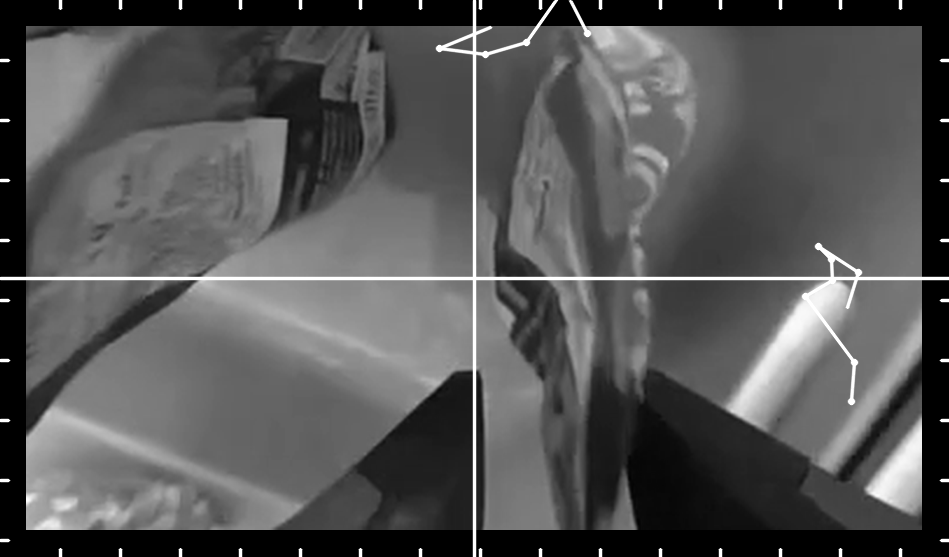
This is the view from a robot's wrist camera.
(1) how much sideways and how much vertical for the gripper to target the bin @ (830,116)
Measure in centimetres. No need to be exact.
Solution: Right by 6 centimeters / up by 3 centimeters.
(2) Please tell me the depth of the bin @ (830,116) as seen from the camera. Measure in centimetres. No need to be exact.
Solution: 14 centimeters.
